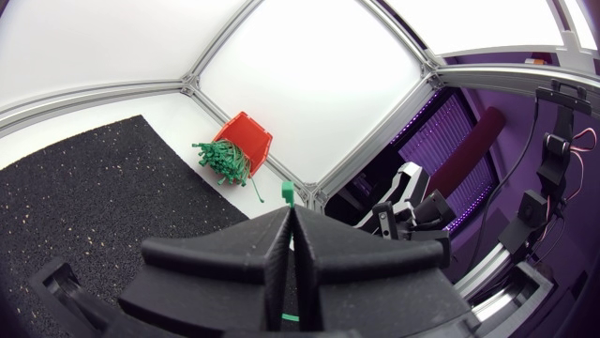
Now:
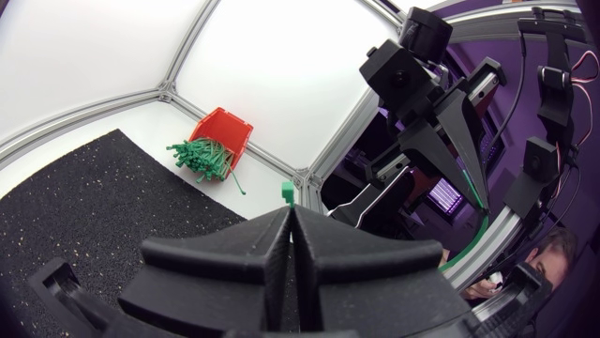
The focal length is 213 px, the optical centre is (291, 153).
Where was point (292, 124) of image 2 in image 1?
[308, 139]
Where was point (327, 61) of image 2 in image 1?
[352, 85]
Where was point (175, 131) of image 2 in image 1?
[194, 127]
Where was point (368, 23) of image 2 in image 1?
[396, 55]
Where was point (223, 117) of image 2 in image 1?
[245, 122]
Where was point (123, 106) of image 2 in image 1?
[146, 92]
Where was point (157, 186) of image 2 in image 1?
[178, 181]
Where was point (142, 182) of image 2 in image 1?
[162, 175]
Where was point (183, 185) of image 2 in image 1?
[202, 184]
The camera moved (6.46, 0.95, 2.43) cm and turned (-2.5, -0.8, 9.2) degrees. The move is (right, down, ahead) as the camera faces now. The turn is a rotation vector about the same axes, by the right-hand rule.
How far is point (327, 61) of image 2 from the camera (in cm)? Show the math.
In image 1: (352, 85)
Lens distortion: too large to triangulate
Estimated depth ≈ 72.2 cm
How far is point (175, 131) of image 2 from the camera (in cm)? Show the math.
In image 1: (194, 127)
Lens distortion: too large to triangulate
Estimated depth ≈ 63.4 cm
